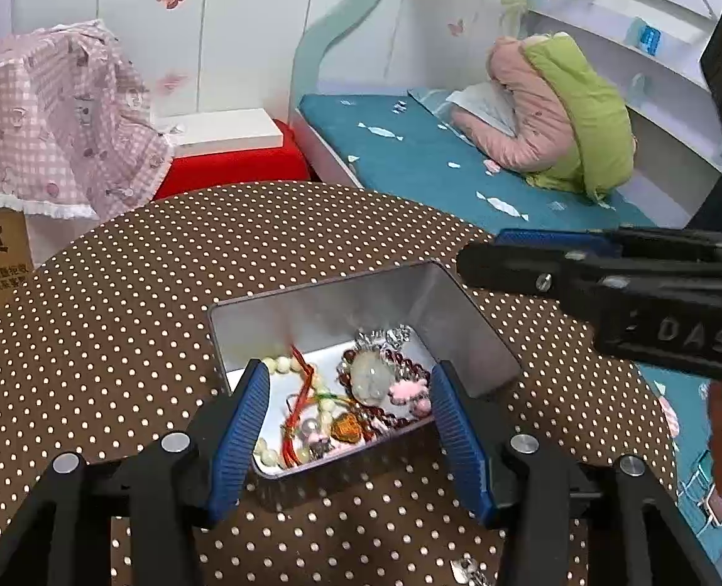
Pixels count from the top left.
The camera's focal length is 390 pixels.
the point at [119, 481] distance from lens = 6 cm
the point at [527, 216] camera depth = 103 cm
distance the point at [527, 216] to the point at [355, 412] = 99 cm
